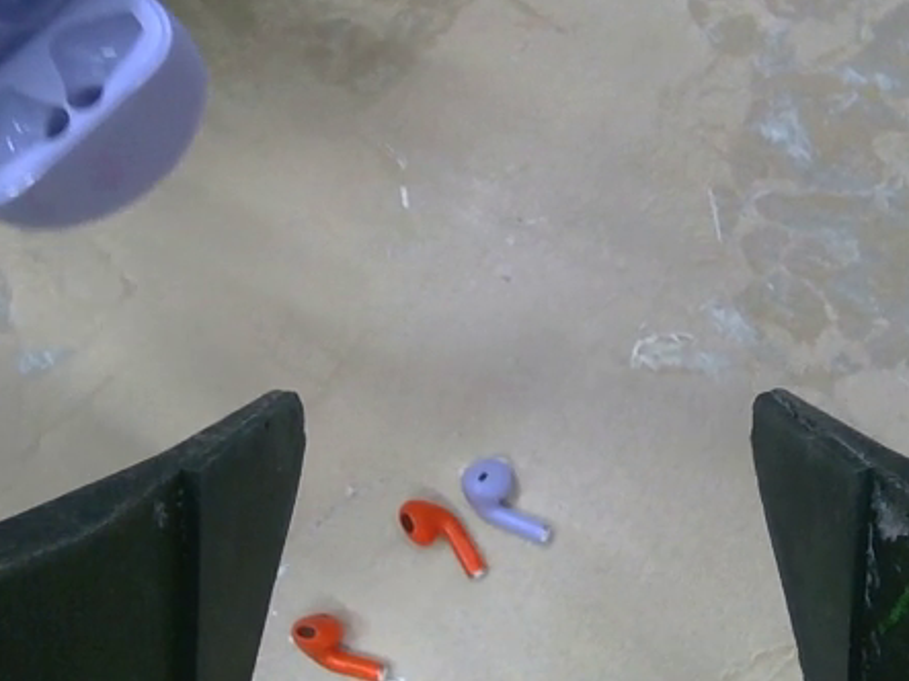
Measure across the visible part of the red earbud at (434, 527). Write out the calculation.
Physical size ~ 3.1 cm
Edges: (401, 507), (485, 558)
Size in pixels = sqrt((485 - 401)**2 + (558 - 507)**2) = 98 px
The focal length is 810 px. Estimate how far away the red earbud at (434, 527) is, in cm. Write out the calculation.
Depth = focal length * physical size / size in pixels = 810 * 3.1 / 98 = 25.6 cm
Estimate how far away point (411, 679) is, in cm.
25.0
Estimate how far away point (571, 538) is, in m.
0.25
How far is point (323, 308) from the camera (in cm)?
29.6
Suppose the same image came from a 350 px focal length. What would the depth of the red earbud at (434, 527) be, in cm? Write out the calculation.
Depth = focal length * physical size / size in pixels = 350 * 3.1 / 98 = 11.1 cm
